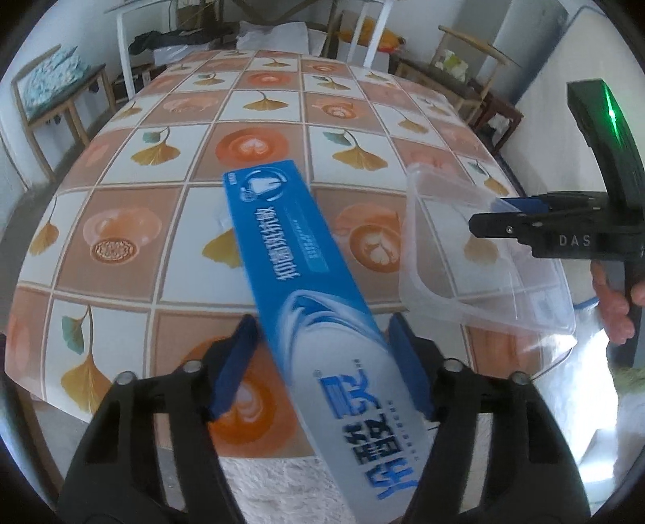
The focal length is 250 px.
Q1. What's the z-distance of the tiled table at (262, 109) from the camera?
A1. approximately 9.7 inches

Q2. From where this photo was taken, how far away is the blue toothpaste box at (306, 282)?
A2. approximately 4.1 inches

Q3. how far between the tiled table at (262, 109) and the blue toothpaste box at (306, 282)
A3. approximately 9.4 inches

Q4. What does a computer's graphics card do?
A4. It processes and renders images for display on a screen.

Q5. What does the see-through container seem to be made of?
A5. It seems to be made of clear plastic.

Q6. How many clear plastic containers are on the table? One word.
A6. One

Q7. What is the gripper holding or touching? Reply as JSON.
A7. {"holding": "blue and white box"}

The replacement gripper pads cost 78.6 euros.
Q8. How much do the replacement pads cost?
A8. 78.6 euros

